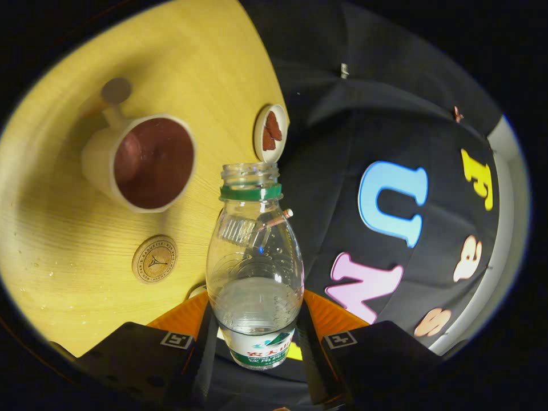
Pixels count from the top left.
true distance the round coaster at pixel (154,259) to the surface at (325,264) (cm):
51
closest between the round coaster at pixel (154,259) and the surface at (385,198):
round coaster at pixel (154,259)
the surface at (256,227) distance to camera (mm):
90
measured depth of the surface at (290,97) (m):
0.80
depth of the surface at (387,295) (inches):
20
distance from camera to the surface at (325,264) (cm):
58
